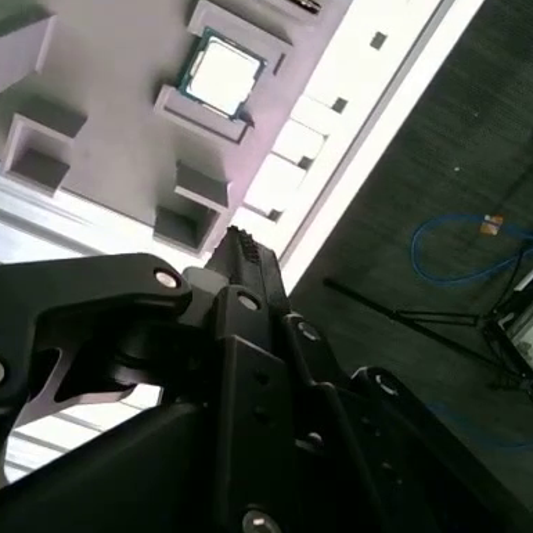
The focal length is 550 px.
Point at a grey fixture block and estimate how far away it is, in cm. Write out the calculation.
Position in the image: (44, 129)
Endpoints: (27, 183), (54, 105)
Apparent size = sqrt((54 - 27)^2 + (183 - 105)^2) = 83 px
True size: about 4.7 cm
Depth = focal length * true size / apparent size = 550 * 4.7 / 83 = 31.1 cm
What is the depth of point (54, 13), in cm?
29.8
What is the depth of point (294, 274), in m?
0.393
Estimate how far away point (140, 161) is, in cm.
34.3
